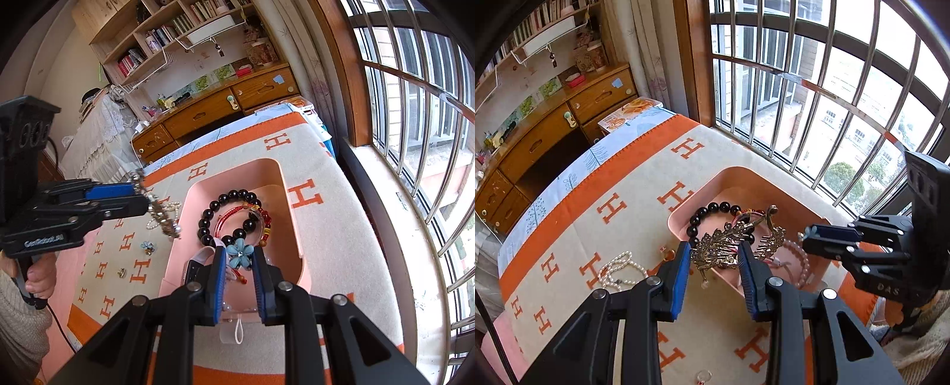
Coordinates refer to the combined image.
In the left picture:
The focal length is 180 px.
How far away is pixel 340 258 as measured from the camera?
0.464 feet

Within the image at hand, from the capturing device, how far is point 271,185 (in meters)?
0.243

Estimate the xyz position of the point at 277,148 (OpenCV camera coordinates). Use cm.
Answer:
(6.9, -9.7, 30.1)

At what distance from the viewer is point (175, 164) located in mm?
472

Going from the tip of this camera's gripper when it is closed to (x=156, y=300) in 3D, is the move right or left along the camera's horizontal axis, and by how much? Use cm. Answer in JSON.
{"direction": "left", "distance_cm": 4.0}

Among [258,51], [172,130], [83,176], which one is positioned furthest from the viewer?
[83,176]

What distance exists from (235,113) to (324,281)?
3.299ft

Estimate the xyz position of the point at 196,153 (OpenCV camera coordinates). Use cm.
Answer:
(-10.6, -12.9, 44.5)

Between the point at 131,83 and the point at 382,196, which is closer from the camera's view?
the point at 382,196

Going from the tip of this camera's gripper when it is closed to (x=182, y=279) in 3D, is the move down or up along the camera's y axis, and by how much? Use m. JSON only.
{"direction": "down", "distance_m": 0.044}

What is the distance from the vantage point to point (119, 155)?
114.3cm

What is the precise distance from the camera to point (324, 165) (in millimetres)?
224

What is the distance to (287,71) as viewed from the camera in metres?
0.715

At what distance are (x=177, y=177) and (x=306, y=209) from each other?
311 millimetres

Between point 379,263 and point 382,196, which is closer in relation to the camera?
point 379,263

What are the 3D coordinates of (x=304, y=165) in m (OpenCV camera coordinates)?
(0.095, -0.055, 0.243)

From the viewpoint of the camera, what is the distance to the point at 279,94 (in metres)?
0.816

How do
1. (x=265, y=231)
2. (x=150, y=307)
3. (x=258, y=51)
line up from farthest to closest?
(x=258, y=51) > (x=265, y=231) > (x=150, y=307)

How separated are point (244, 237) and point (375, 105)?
0.785m

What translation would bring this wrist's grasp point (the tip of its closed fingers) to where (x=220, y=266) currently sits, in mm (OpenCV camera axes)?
(-11, -2, -33)

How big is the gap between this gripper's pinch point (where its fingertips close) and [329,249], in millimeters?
88

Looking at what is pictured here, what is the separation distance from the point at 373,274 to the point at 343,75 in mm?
741

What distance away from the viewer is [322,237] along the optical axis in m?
0.165

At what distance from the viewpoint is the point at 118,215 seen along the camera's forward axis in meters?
0.121

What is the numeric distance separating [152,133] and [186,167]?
2.871ft

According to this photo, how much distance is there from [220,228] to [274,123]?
0.282 metres

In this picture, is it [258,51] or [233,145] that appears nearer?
[233,145]
